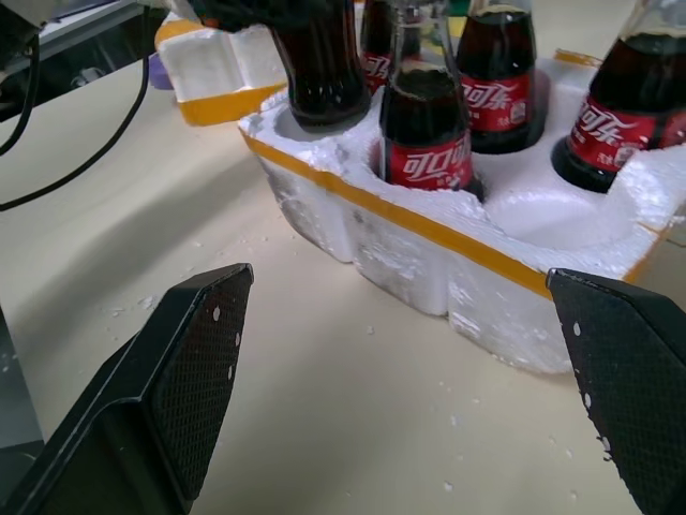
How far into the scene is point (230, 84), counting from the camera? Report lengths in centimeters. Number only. 47.1
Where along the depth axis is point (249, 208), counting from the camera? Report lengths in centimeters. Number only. 39.4
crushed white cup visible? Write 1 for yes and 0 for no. 0
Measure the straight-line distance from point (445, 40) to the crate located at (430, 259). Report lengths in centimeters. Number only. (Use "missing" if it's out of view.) 10.7
